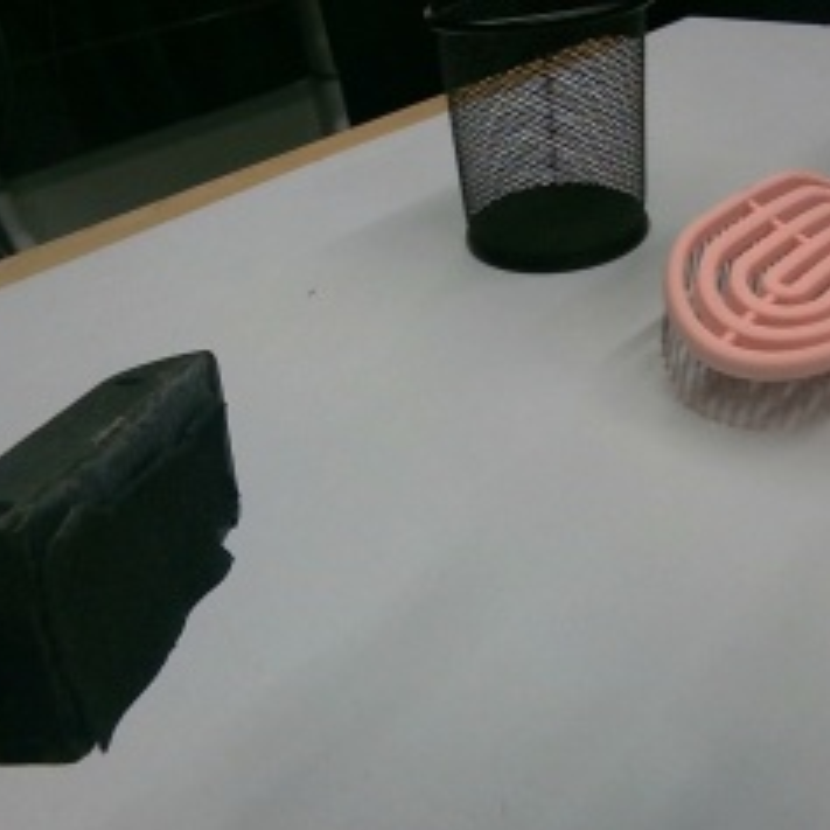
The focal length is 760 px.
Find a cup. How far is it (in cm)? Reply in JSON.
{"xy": [541, 57], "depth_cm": 26.9}
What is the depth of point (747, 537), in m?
0.198
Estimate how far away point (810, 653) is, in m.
0.169
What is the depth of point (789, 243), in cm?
24.2
